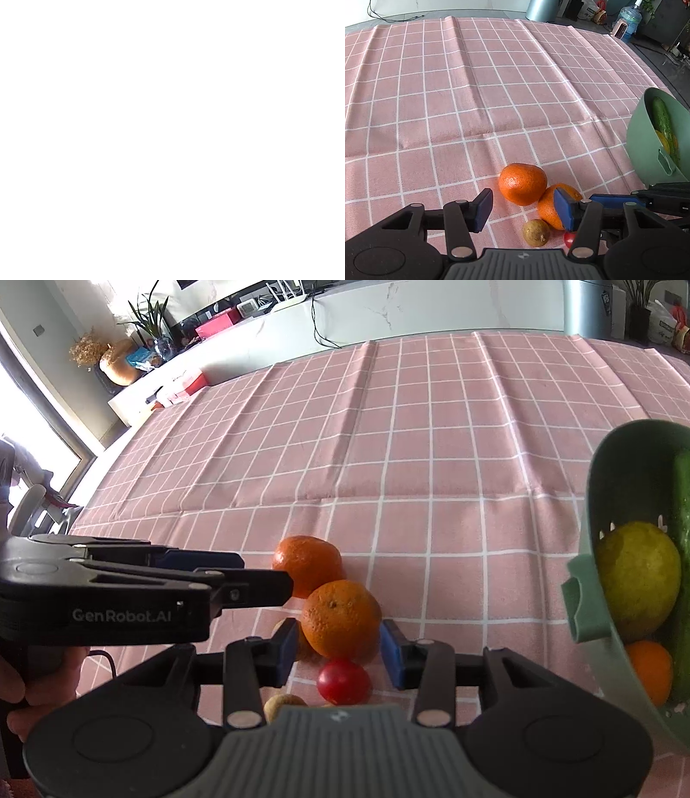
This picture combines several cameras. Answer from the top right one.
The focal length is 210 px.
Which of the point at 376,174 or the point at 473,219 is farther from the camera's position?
the point at 376,174

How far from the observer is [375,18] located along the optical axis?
1.038 metres

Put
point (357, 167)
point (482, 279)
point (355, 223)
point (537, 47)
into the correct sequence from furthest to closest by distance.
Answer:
point (537, 47)
point (357, 167)
point (355, 223)
point (482, 279)

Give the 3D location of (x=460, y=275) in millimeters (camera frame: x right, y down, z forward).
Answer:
(-16, 37, 46)

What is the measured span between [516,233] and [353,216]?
16.9 centimetres

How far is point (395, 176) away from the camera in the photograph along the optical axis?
18.4 cm

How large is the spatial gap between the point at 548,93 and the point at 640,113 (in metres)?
0.145

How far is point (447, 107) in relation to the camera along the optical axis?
0.251m

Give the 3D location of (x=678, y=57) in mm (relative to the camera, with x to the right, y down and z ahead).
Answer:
(3081, -1618, 2815)

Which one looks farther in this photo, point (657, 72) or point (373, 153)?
point (657, 72)

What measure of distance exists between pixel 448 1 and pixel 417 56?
4.403 ft

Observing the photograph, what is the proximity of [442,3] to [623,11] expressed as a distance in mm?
1958

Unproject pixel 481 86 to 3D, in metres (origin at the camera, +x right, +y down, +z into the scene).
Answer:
(-0.053, -0.078, 0.289)

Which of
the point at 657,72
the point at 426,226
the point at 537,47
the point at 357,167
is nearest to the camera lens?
the point at 426,226

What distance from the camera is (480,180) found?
20.9 centimetres

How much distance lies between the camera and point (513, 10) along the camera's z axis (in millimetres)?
1504

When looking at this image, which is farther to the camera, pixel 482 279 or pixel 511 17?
pixel 511 17

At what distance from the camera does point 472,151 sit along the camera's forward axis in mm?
225

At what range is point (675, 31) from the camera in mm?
2252

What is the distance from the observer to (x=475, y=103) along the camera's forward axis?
10.36 inches

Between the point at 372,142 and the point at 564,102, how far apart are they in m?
0.276

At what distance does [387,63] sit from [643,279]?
0.378m

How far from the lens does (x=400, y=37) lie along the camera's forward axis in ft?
1.048
